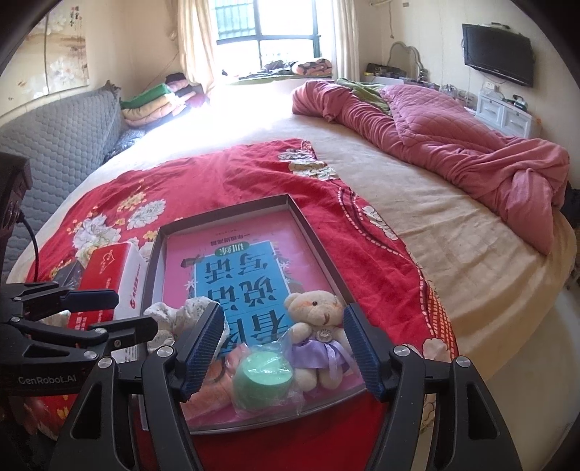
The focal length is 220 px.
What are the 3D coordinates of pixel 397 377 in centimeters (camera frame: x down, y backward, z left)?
(4.7, -6.4, -4.0)

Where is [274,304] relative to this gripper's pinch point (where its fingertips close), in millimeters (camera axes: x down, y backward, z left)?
(26, -116, 14)

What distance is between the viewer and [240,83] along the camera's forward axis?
2.194 metres

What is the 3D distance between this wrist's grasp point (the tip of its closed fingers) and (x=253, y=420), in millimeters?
103

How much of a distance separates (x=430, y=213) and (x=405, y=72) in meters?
3.280

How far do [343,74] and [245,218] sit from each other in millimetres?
2921

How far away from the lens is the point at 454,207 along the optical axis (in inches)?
13.99

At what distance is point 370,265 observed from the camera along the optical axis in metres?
0.269

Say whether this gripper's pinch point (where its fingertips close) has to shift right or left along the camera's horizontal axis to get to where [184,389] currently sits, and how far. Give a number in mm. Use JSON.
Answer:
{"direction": "left", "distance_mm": 37}

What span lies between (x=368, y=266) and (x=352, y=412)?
0.577ft

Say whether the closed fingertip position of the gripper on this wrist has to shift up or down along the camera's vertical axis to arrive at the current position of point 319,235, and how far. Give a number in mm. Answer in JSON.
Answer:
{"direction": "up", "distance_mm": 54}

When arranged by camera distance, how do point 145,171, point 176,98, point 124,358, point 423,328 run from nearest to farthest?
point 124,358, point 423,328, point 145,171, point 176,98

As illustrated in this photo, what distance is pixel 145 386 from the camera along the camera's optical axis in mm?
53

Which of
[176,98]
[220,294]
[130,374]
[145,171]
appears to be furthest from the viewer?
[176,98]

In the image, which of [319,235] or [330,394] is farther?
[319,235]

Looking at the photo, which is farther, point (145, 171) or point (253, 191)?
point (145, 171)

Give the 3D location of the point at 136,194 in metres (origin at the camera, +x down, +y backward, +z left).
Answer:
(-0.149, -0.509, 0.413)

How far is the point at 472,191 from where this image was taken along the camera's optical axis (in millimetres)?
374

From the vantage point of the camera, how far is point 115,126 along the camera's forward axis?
113.7cm

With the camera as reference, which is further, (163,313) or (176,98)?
(176,98)

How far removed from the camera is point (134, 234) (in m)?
0.369

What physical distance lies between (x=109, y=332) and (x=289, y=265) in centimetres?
22.1

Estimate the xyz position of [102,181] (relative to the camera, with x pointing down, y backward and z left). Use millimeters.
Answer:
(-281, -678, 777)

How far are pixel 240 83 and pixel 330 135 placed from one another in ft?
7.672

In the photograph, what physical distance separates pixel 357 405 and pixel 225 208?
1.056 feet

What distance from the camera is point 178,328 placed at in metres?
0.206

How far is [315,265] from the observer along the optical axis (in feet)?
0.926
